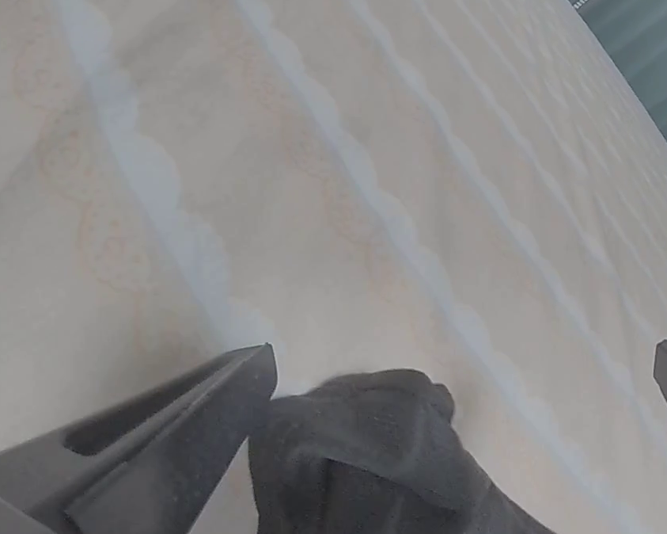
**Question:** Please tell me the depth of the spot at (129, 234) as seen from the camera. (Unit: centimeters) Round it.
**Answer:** Around 11 cm.

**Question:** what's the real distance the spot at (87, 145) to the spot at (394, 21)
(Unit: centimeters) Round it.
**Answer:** Around 19 cm.

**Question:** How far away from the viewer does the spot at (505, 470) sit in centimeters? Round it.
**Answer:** Around 15 cm.

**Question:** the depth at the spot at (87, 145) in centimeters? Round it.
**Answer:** Around 11 cm.

